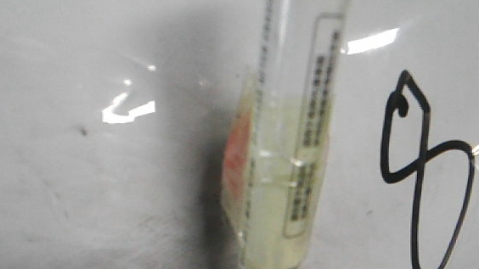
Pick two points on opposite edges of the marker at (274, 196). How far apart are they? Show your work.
True size ≈ 2.3 cm
Edges: (223, 189), (316, 203)
Apparent size = √((316 - 223)² + (203 - 189)²) = 94 px
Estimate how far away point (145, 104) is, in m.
0.09
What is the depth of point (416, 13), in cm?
11.4
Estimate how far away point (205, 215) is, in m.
0.10
